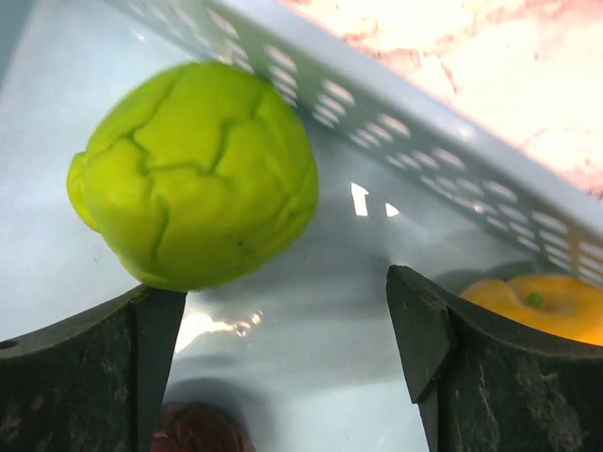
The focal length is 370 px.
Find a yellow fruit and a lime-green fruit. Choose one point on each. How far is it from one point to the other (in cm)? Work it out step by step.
Yellow fruit: at (532, 301), depth ≈ 14.1 cm
Lime-green fruit: at (198, 174), depth ≈ 9.1 cm
Difference in the image plane ≈ 12.1 cm
Depth difference = 14.1 - 9.1 = 5.0 cm
Distance = √(difference in the image plane² + depth difference²) = √(12.1² + 5.0²) = 13.1 cm
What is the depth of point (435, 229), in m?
0.159
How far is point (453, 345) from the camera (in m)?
0.086
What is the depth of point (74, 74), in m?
0.148
